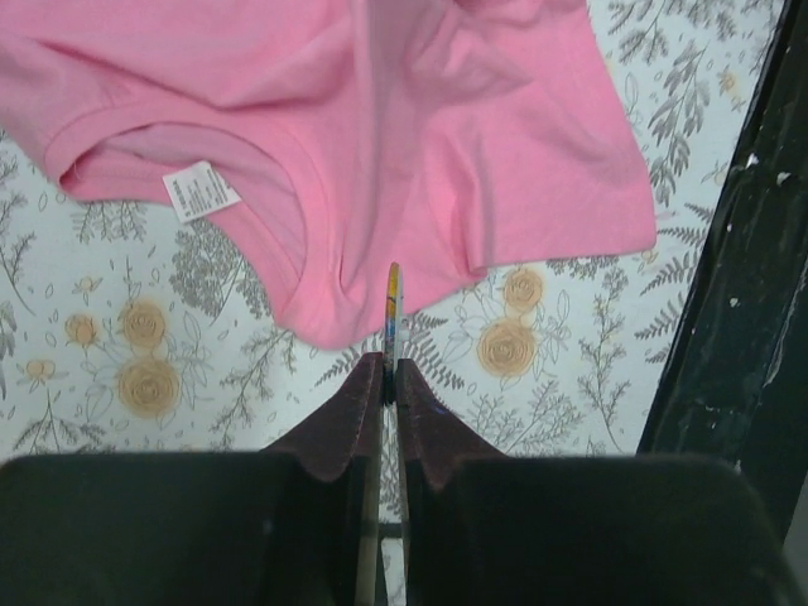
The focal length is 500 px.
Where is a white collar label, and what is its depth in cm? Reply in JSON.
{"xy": [202, 190], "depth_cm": 30.6}
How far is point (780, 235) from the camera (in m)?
0.345
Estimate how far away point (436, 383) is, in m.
0.334
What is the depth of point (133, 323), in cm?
31.6
